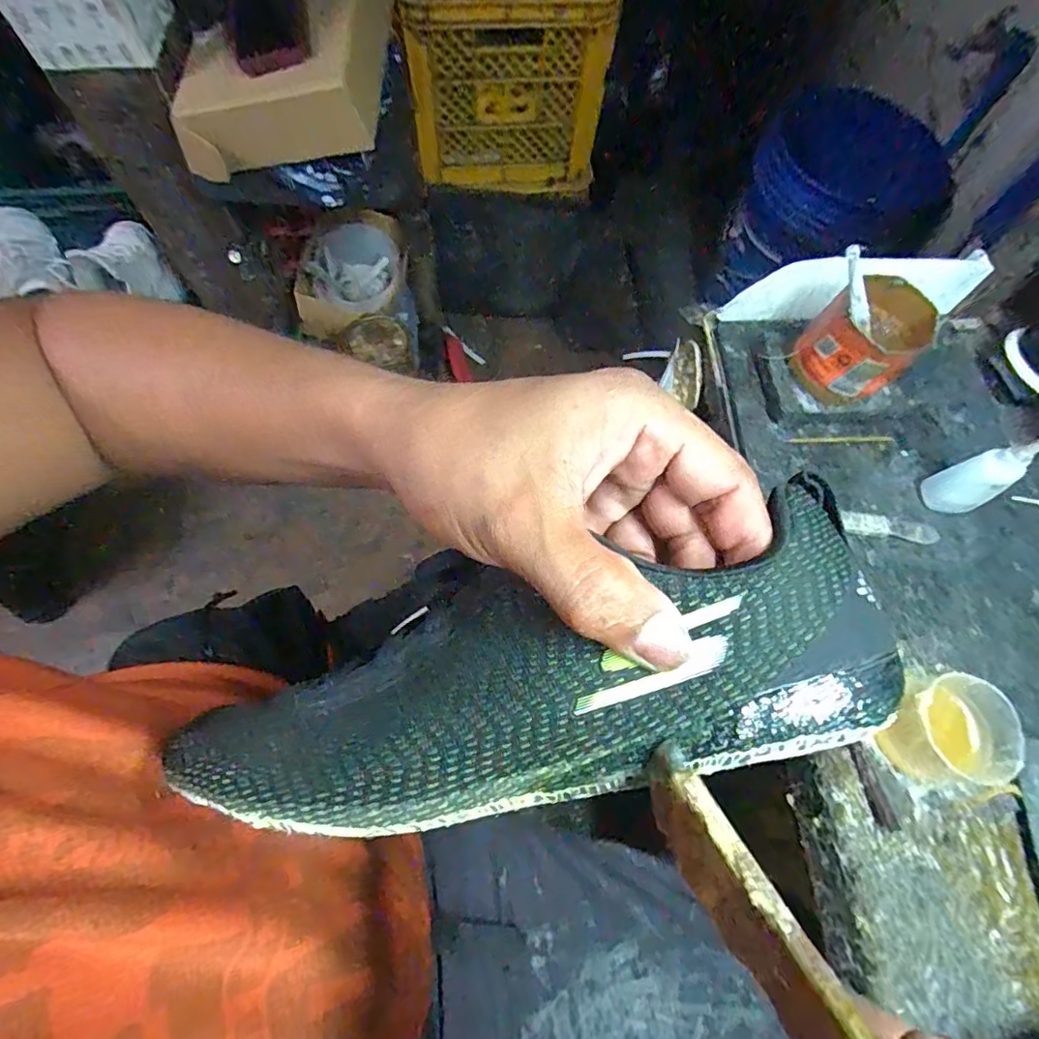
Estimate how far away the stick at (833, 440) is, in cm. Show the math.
Opposite edges: (785, 440), (893, 439)
Physical size ~ 9.6 cm
Size in the image = sqrt((893 - 785)**2 + (440 - 439)**2) = 108 px
Focal length ~ 550 px
Depth = focal length * physical size / size in the image = 550 * 9.6 / 108 = 48.9 cm
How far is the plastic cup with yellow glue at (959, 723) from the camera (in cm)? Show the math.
Opposite edges: (873, 737), (1025, 737)
Physical size ~ 10.2 cm
Size in the image = 1025 - 873 = 152 px
Depth = focal length * physical size / size in the image = 550 * 10.2 / 152 = 36.9 cm
